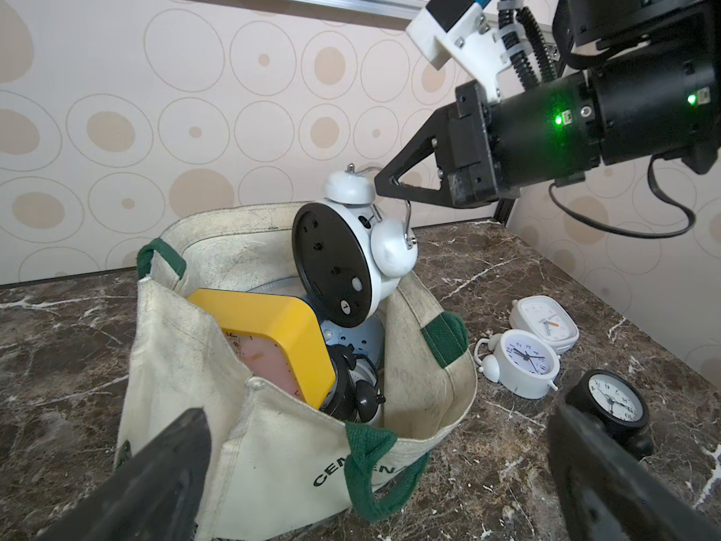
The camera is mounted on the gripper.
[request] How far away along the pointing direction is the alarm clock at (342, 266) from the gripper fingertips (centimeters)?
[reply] 19.7 centimeters.
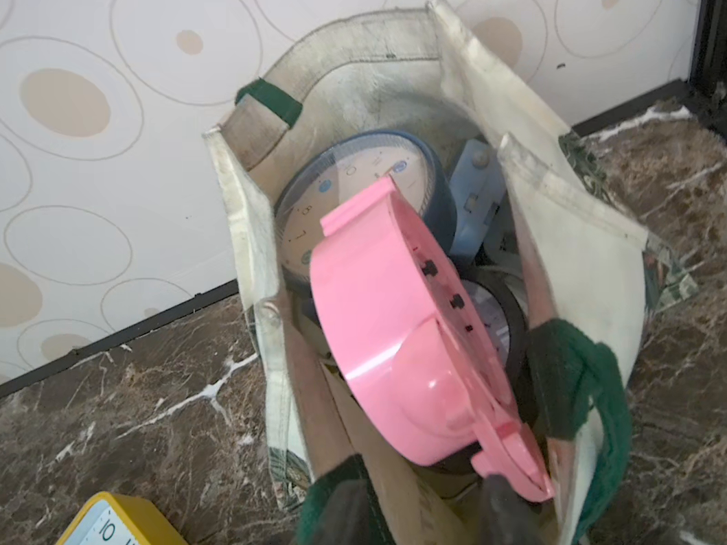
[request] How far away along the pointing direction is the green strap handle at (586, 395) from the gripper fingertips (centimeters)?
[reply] 5.3 centimeters.
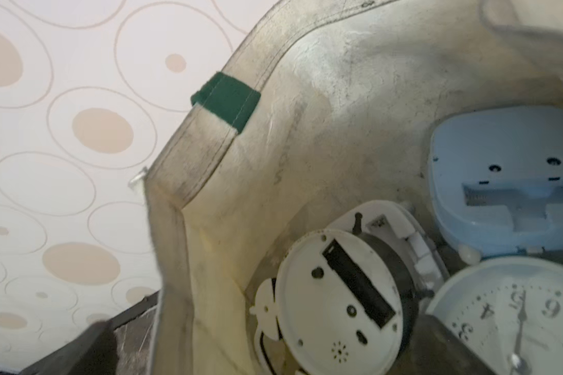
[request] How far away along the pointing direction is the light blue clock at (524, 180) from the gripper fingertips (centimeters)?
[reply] 10.7 centimeters.
